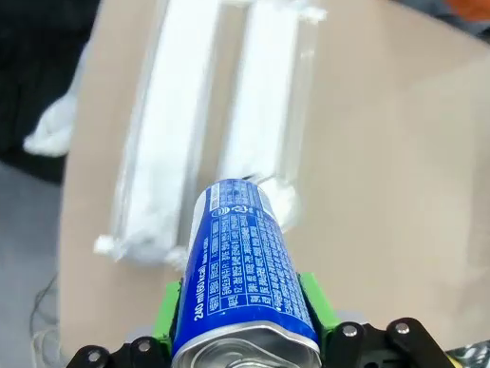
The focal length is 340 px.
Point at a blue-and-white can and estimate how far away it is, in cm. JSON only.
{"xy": [245, 280], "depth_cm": 11.5}
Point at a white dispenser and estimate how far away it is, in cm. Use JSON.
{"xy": [178, 109], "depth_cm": 43.1}
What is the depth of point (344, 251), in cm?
47.2
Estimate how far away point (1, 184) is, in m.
1.239
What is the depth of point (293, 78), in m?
0.455
